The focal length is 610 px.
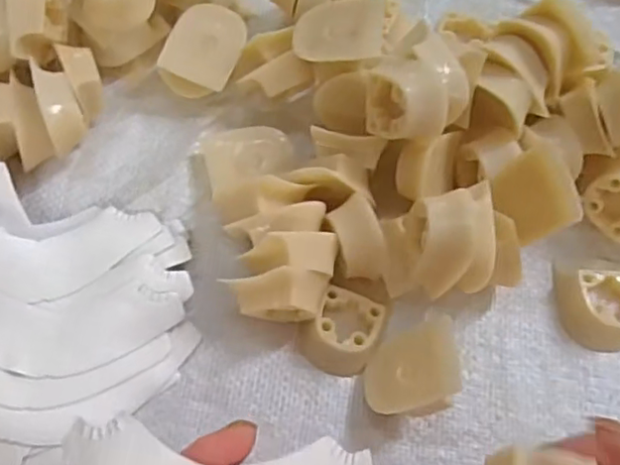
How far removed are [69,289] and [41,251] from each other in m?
0.024

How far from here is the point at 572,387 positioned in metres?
0.305

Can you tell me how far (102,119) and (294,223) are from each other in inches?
5.43

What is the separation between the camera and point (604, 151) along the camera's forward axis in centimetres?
30.9

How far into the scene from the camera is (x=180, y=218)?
31.5cm

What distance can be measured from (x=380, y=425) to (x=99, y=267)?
0.499 feet

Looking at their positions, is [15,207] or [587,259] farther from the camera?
[587,259]

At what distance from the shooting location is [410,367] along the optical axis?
280 millimetres

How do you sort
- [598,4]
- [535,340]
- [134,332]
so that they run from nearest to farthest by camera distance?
1. [134,332]
2. [535,340]
3. [598,4]

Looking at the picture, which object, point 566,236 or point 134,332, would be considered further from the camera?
point 566,236

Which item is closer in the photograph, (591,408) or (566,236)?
(591,408)

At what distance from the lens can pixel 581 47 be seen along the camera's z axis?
0.990 ft

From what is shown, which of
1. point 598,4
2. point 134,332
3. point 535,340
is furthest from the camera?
point 598,4

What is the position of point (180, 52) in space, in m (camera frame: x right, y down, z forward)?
(-0.071, -0.098, 0.323)

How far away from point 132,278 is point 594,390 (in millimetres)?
227

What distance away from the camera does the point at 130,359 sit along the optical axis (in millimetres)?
278

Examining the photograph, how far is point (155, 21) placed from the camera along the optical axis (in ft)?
1.123

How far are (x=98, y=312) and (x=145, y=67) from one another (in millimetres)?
153

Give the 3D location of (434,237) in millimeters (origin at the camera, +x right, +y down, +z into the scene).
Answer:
(51, 2, 255)

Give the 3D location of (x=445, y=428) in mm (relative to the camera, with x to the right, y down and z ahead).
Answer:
(61, 90, 290)

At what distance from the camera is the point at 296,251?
26.9cm

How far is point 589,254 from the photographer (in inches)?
13.18
